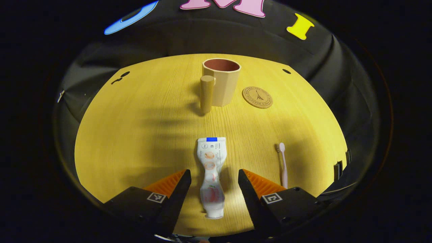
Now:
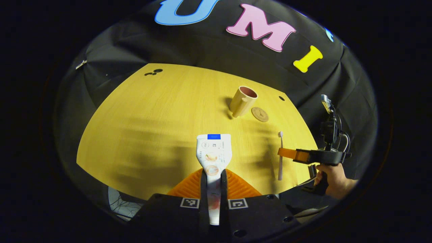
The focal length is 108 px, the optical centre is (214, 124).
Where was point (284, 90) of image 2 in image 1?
[286, 61]
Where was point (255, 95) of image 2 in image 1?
[235, 67]
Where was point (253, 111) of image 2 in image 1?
[246, 93]
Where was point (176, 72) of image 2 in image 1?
[143, 69]
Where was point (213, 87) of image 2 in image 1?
[182, 73]
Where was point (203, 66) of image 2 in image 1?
[174, 53]
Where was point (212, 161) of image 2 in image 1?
moved
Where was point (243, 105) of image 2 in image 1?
[211, 87]
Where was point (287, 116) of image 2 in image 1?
[299, 94]
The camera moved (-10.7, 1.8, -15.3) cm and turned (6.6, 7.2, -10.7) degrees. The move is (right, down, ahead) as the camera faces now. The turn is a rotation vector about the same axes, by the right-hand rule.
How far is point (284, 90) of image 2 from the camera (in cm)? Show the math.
Same point in image 1: (286, 61)
Lens distortion: too large to triangulate
Depth by eye ≈ 71.2 cm
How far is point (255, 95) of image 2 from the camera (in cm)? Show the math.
Same point in image 1: (235, 67)
Lens distortion: too large to triangulate
Depth by eye ≈ 37.0 cm
